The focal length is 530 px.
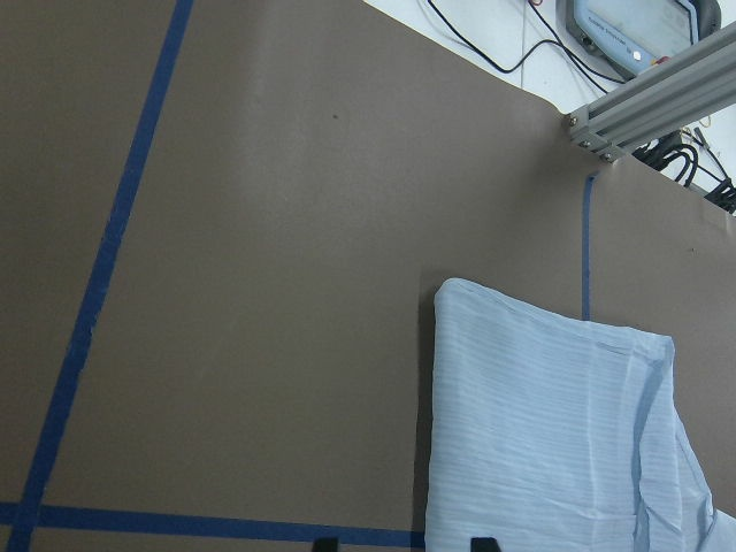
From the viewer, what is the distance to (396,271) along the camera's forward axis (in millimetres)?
397

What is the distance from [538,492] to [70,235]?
37.3 centimetres

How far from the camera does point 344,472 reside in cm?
34.1

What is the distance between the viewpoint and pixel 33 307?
275mm

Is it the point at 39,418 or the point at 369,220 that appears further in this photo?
the point at 369,220

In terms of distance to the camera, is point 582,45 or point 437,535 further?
point 582,45

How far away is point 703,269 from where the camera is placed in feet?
2.036

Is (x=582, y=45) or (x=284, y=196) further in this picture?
(x=582, y=45)

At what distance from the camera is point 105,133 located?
0.312 meters

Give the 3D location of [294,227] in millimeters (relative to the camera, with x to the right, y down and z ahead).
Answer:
(-50, -35, 362)

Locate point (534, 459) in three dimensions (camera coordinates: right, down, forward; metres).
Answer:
(0.131, 0.143, 0.423)

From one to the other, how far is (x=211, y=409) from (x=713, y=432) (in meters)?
0.523

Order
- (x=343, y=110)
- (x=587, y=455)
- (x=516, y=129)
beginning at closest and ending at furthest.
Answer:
(x=343, y=110), (x=587, y=455), (x=516, y=129)

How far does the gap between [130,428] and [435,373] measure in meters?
0.207

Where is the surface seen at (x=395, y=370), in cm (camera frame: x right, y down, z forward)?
(1.9, 6.5, 37.7)

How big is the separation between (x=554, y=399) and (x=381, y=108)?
0.917ft

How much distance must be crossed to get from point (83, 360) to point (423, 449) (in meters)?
0.224

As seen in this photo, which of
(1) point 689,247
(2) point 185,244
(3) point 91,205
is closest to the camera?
(3) point 91,205

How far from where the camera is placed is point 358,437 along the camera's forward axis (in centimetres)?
35.2

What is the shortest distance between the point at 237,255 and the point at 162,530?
0.524ft

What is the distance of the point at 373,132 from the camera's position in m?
0.415

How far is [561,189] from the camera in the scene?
518 millimetres

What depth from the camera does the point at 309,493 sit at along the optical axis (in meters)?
0.326
